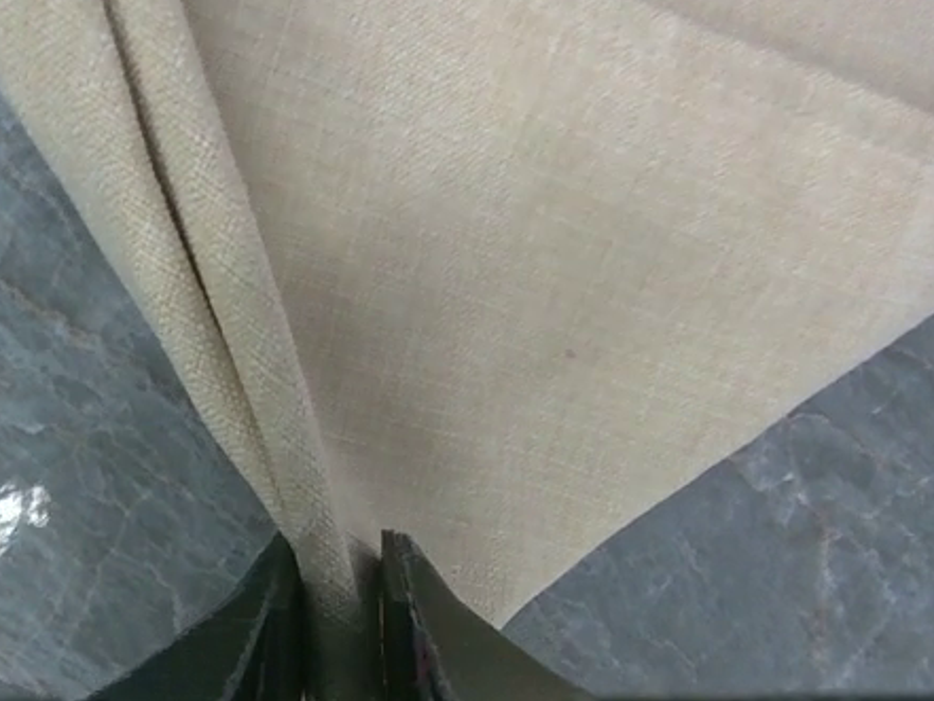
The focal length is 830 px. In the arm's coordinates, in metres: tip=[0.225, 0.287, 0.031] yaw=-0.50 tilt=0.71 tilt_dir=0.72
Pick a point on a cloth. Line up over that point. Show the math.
Cloth: pixel (488, 221)
Spot straight below the gripper: (343, 551)
Error right in the image: about 0.033 m
Error up in the image: about 0.058 m
Image right, in the arm's axes = (cos(yaw), sin(yaw)) = (cos(-0.50), sin(-0.50)) = (0.878, -0.479)
Image up, in the arm's axes = (-sin(yaw), cos(yaw)) = (0.479, 0.878)
Move = error right * image right + error up * image up = 0.033 * (0.878, -0.479) + 0.058 * (0.479, 0.878) = (0.057, 0.035) m
Target = tip + move = (0.225, 0.287) + (0.057, 0.035) = (0.282, 0.322) m
Length of the move = sqrt(0.057^2 + 0.035^2) = 0.067 m
Lined up before the move (within 0.02 m)? 0.067 >= 0.02, so no
